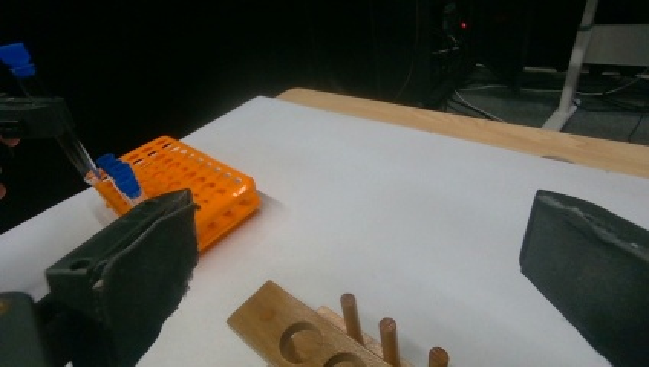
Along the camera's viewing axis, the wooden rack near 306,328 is 0.185 m out.
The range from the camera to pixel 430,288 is 0.278 m.
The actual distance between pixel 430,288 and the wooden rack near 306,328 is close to 0.136 m.
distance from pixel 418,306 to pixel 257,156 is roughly 0.330 m
